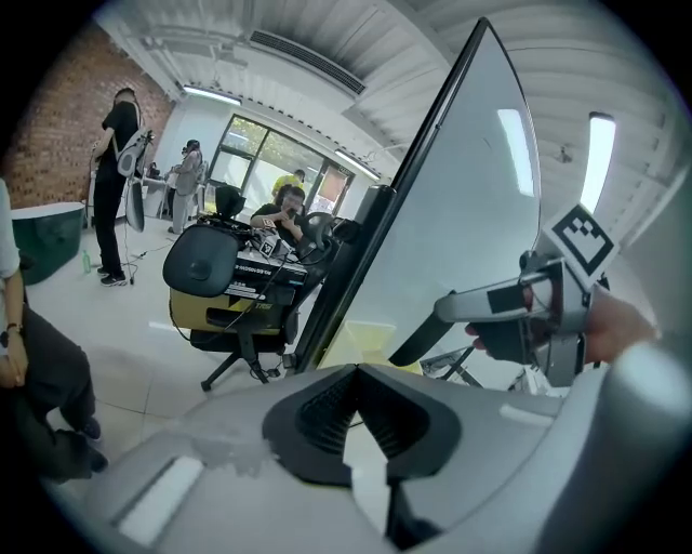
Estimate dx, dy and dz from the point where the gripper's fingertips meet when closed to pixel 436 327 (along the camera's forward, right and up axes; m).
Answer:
(0.034, 0.079, 0.004)

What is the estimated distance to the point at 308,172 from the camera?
318.4 cm

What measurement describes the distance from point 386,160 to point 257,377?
3978mm

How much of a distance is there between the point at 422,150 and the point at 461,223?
0.142 metres

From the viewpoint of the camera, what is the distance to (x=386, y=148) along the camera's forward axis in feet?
8.563

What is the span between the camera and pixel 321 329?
0.646 feet

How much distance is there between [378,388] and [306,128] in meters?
4.125

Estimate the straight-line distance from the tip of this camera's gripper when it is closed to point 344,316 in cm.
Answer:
10.6

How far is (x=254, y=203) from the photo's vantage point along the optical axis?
291.6cm

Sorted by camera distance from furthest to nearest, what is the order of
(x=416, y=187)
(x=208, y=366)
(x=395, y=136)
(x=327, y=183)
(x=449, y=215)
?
(x=327, y=183) > (x=395, y=136) > (x=208, y=366) > (x=449, y=215) > (x=416, y=187)

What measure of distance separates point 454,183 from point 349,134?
3.522 m

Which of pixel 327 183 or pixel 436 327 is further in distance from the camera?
pixel 327 183

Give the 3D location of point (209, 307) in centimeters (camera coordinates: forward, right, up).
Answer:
(49.0, -50.8, -11.5)

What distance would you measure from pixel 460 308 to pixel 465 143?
23.6 cm

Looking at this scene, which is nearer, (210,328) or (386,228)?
(386,228)

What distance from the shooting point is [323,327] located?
19.6 centimetres

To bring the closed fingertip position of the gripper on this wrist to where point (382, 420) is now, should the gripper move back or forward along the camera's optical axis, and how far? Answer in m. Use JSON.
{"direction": "back", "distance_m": 0.037}

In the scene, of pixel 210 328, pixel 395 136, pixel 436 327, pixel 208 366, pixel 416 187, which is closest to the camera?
pixel 436 327

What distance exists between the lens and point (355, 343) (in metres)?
0.188

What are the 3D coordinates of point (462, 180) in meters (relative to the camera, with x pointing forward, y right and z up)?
(0.193, 0.171, 0.144)

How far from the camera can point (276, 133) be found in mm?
2522

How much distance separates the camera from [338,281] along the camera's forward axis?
0.182 meters

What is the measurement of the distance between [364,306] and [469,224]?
0.235 m

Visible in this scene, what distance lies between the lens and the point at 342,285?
0.182 metres

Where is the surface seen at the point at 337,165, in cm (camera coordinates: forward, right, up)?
(333.5, -21.7, 258.3)

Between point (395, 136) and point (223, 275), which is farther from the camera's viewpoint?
point (395, 136)

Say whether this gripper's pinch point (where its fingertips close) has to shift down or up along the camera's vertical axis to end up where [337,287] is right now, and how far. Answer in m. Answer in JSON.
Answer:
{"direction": "up", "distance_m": 0.041}
